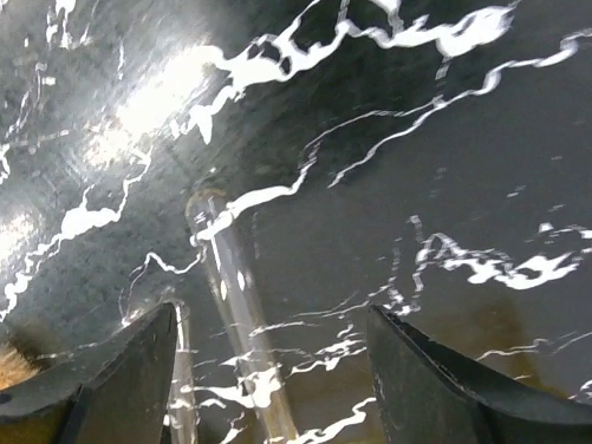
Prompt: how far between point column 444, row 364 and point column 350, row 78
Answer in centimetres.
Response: That's roughly 10.5 cm.

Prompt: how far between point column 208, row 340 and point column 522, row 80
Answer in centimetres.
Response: That's roughly 17.4 cm.

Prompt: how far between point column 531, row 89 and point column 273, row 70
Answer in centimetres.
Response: That's roughly 8.7 cm.

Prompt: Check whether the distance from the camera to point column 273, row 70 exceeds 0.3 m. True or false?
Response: False

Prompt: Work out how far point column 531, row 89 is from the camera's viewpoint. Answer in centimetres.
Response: Its depth is about 16.1 cm.

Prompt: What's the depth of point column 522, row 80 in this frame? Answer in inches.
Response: Estimated at 6.3 in.

